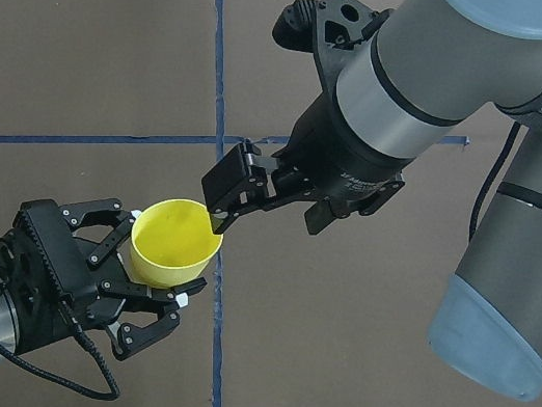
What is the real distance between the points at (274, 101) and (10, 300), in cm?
48.7
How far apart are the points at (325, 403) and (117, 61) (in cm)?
49.8
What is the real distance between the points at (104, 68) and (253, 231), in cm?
29.3
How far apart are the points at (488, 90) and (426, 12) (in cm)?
5.5
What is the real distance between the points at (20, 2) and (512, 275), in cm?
78.8
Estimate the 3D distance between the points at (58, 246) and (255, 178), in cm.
14.7
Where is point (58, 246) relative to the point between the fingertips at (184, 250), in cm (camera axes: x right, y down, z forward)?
-7.7, -0.8, -16.3
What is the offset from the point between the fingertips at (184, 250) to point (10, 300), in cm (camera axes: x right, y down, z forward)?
-11.9, 3.3, -13.4
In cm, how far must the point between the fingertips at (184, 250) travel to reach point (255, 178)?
19.3
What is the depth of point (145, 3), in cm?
97.2
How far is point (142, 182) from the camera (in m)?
0.879
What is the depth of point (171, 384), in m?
0.792
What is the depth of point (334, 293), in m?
0.827
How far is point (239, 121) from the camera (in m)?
0.903
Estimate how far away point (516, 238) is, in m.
0.407
